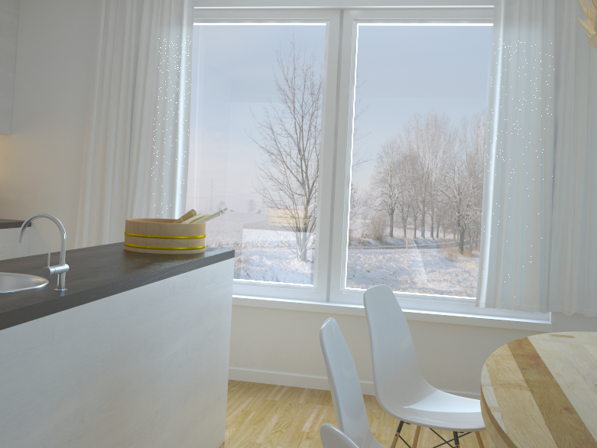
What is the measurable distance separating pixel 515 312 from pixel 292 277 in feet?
4.66

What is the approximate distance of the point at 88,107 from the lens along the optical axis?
15.1ft

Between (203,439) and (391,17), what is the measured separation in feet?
9.08

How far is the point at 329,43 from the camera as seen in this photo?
4.37 meters

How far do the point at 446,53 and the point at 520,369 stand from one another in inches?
101

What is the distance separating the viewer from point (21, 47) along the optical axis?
15.6 ft

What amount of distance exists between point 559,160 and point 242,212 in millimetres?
2030

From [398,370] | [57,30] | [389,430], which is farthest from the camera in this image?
[57,30]

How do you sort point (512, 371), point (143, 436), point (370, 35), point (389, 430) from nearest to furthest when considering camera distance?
point (512, 371) < point (143, 436) < point (389, 430) < point (370, 35)

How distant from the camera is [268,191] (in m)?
4.52

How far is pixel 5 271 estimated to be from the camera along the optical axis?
225 cm

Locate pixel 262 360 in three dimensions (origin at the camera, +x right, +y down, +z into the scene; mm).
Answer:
(-233, 882, 4482)

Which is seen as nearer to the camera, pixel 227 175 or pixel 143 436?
pixel 143 436

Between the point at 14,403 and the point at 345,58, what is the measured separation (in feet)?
10.6

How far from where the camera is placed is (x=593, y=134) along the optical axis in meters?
3.97

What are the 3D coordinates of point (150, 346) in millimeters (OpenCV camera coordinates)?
(-527, 436, 2462)

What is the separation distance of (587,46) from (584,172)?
0.75 metres

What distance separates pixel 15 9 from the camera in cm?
470

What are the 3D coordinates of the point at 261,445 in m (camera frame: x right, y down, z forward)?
(-0.18, 1.08, 3.43)

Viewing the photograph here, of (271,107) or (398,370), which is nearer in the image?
(398,370)

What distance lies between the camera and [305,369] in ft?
14.5

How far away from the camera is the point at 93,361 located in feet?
6.72

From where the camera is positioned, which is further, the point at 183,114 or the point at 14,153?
the point at 14,153
